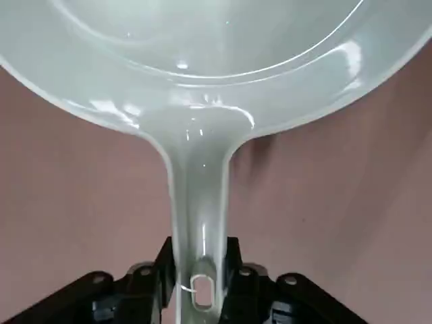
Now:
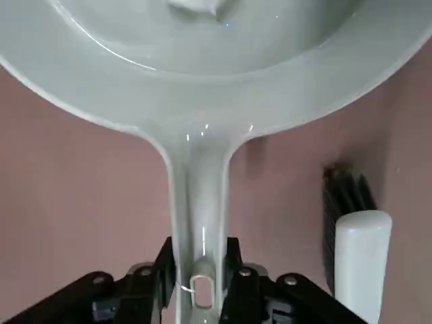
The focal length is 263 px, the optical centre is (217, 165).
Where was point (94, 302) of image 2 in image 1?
on the gripper
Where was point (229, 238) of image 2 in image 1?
on the gripper
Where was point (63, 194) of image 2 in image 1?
out of view
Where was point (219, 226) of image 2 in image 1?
moved
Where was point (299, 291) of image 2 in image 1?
on the gripper
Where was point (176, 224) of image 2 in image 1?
moved
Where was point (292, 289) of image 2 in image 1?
on the gripper
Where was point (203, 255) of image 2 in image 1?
moved
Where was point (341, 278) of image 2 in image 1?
out of view
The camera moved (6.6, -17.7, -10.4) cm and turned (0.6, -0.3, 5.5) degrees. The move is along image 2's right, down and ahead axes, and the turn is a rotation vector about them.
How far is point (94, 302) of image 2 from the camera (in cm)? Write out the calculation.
Match in image 1: it moves with the camera, so can't triangulate
Depth ≈ 9.7 cm
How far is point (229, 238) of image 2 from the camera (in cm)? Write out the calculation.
Match in image 1: it moves with the camera, so can't triangulate
Depth ≈ 14.2 cm
